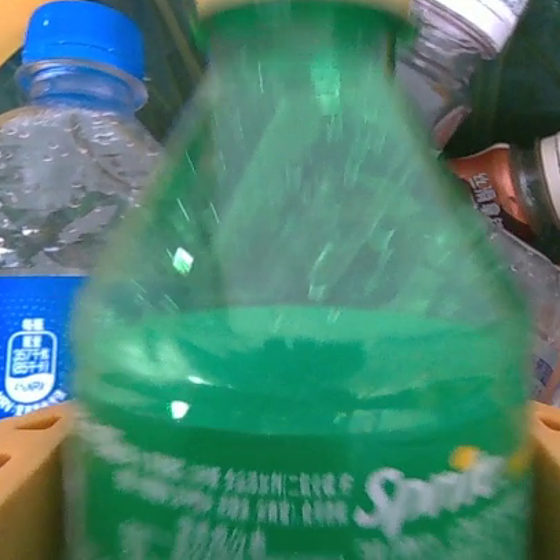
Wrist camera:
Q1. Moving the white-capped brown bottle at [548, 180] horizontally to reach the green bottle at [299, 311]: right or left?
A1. left

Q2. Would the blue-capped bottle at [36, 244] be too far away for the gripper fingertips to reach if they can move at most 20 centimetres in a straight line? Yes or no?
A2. no

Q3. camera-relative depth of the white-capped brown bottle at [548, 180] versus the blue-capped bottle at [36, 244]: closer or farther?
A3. farther

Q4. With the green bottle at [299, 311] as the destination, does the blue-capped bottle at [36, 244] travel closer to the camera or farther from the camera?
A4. closer

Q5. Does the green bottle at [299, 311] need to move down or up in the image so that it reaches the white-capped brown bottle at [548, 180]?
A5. up

